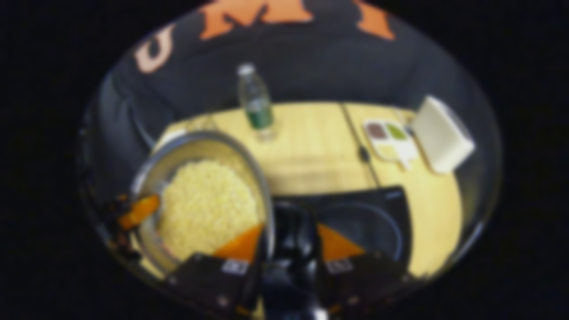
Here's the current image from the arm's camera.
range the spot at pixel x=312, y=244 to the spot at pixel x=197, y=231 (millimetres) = 165
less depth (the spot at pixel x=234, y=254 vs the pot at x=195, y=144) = spot at pixel x=234, y=254
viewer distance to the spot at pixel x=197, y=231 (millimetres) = 155
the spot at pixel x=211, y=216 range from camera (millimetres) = 171
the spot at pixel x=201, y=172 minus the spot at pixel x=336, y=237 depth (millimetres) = 112
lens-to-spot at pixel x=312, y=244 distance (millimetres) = 100
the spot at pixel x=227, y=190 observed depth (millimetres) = 200
